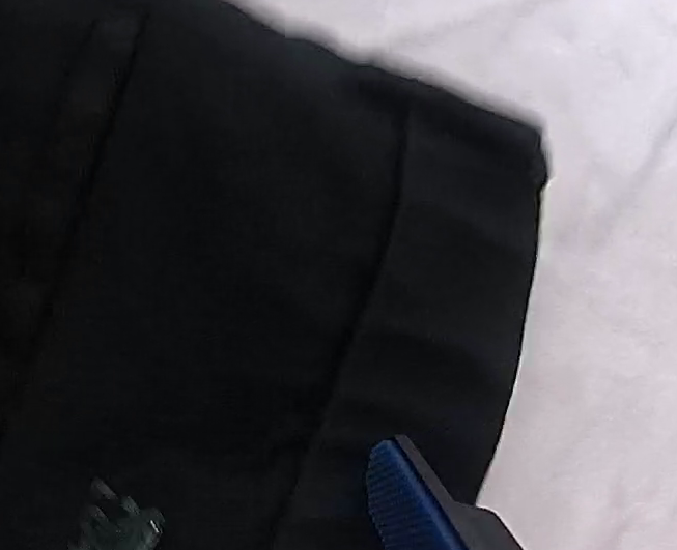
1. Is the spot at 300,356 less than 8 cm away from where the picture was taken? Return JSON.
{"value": false}
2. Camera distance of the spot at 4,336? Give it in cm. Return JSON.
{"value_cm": 11.6}
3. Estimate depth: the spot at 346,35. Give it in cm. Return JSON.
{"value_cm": 25.7}
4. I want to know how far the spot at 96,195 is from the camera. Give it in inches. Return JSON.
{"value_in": 4.9}
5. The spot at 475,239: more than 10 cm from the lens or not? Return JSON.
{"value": true}
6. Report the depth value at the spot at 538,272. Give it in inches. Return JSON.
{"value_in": 9.1}
